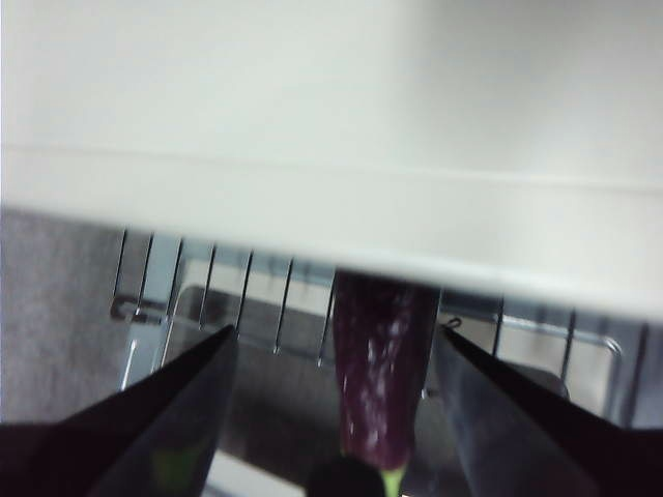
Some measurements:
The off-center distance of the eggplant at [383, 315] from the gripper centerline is 1.4 cm to the right.
